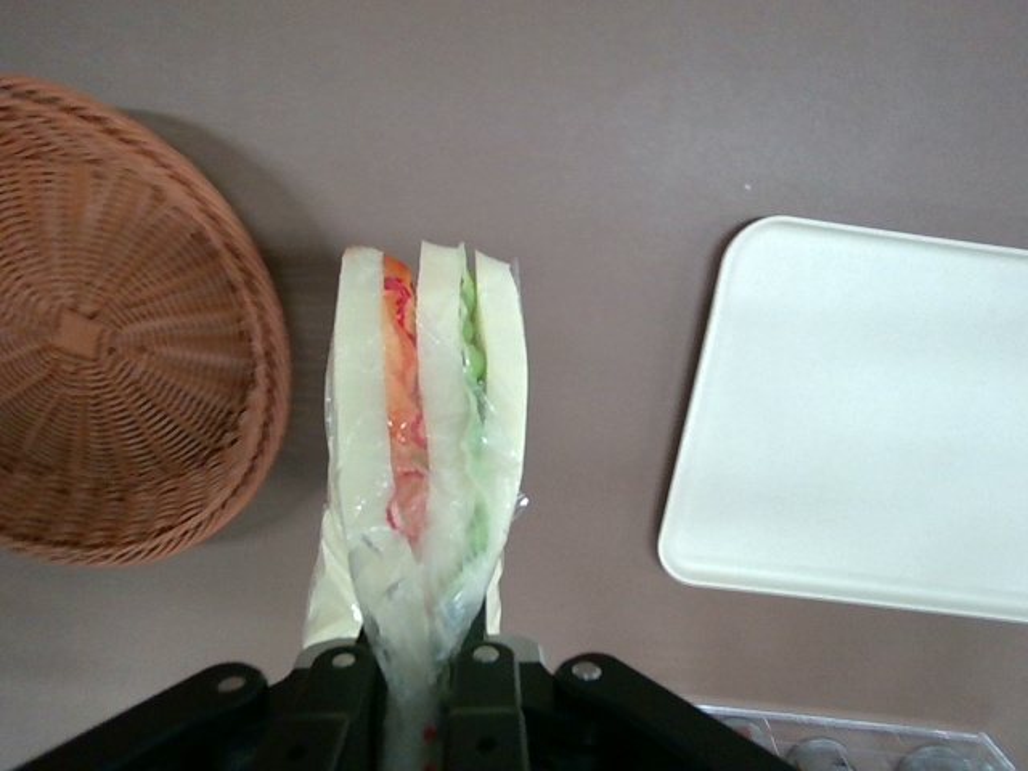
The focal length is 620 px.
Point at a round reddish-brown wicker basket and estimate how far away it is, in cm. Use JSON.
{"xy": [145, 344], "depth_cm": 40.3}
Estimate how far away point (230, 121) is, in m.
0.377
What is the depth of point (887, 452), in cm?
44.1
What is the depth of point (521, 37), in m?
0.364
